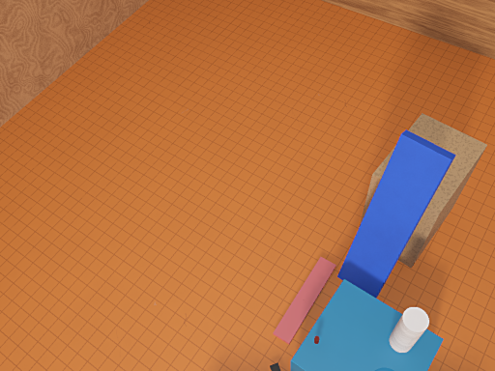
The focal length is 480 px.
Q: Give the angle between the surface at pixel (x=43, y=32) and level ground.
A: 90°
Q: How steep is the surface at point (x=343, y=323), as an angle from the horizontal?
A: 0°
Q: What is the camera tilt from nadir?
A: 33°
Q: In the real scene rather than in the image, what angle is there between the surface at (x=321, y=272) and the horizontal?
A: 0°
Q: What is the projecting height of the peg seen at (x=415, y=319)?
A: 0.06 meters
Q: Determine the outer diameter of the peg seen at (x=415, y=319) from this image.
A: 0.02 meters
